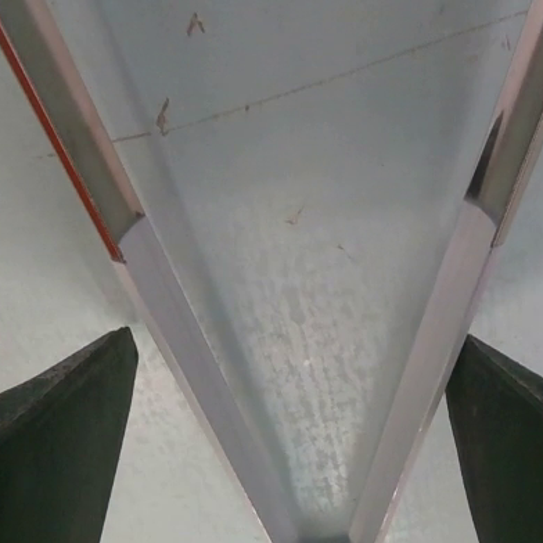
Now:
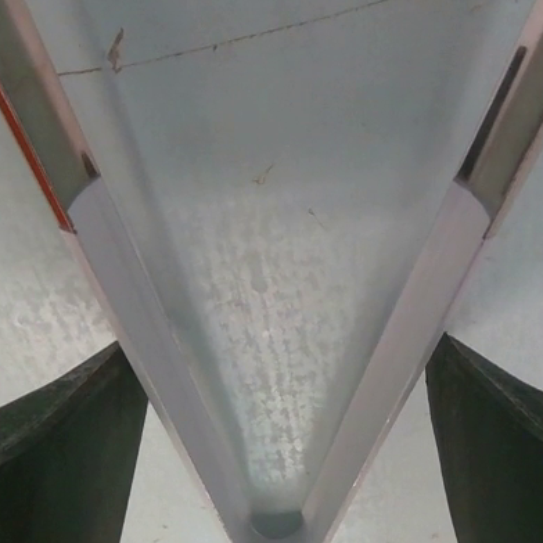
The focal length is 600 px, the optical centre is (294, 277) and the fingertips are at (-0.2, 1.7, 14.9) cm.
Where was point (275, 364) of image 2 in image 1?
[317, 391]
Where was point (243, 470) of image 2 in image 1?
[291, 497]
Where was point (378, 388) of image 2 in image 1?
[409, 403]
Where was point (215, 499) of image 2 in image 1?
[267, 527]
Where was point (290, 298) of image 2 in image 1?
[326, 328]
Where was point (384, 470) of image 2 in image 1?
[428, 494]
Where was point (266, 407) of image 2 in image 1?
[311, 435]
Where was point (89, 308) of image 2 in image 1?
[145, 346]
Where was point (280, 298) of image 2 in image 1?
[318, 328]
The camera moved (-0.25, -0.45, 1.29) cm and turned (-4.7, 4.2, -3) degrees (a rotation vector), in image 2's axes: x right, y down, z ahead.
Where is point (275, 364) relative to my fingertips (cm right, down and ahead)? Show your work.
Same point in image 1: (317, 391)
Lens distortion: small
Corrected for the turn = (317, 391) rotated by (4.7, -4.2, 3) degrees = (268, 341)
Disparity in y = 341 − 364 = -23 px
Pixels from centre = 341 − 277 = 64 px
Depth = (focal length × move down − pixels from centre × move ahead) ÷ disparity = (600 × (-0.45) − 64 × 1.29) ÷ (-23) = (-270 − 82.56) ÷ (-23) = -352.56 ÷ (-23) = 15.3 cm
Right of the camera = (x − centre x) × depth ÷ focal length = (275 − 294) × 15.3 ÷ 600 = -0.5 cm
Down from the camera = (y − centre y) × depth ÷ focal length = (364 − 277) × 15.3 ÷ 600 = 2.2 cm
Offset = (right, down, depth) − fingertips = (-0.5, 2.2, 15.3) − (-0.2, 1.7, 14.9) = (-0.3, 0.5, 0.4) cm
Between the fingers? yes
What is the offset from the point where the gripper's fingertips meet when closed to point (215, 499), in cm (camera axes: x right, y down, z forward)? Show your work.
Same point in image 1: (267, 527)
Lens distortion: small
Corrected for the turn = (267, 527) rotated by (4.7, -4.2, 3) degrees = (213, 470)
Disparity in y = 470 − 499 = -29 px
Pixels from centre = 470 − 277 = 193 px
Depth = (focal length × move down − pixels from centre × move ahead) ÷ disparity = (600 × (-0.45) − 193 × 1.29) ÷ (-29) = (-270 − 248.97) ÷ (-29) = -518.97 ÷ (-29) = 17.9 cm
Right of the camera = (x − centre x) × depth ÷ focal length = (215 − 294) × 17.9 ÷ 600 = -2.4 cm
Down from the camera = (y − centre y) × depth ÷ focal length = (499 − 277) × 17.9 ÷ 600 = 6.6 cm
Offset = (right, down, depth) − fingertips = (-2.4, 6.6, 17.9) − (-0.2, 1.7, 14.9) = (-2.2, 4.9, 3.0) cm
Between the fingers? no
